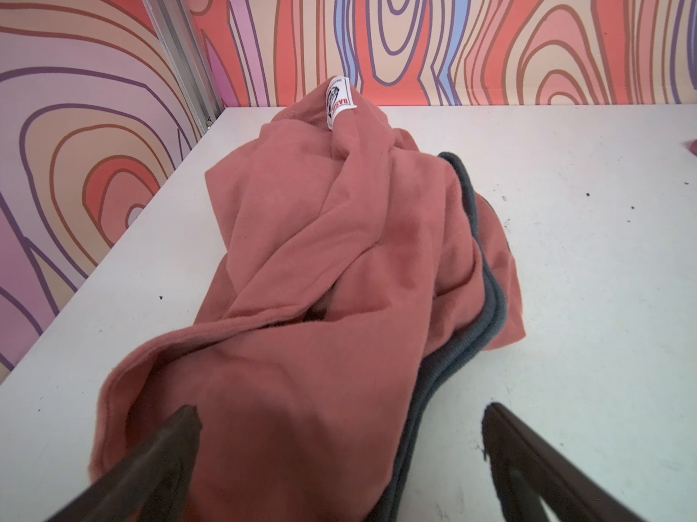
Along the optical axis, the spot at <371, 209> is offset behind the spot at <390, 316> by 0.046m.
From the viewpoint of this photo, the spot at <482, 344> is 0.140m away.
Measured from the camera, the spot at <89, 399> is 0.173m away.
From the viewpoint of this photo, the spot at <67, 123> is 0.263m away.
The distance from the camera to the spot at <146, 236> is 0.257m.
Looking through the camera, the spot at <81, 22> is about 0.267m away.
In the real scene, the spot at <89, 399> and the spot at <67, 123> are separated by 0.243m, point to point.
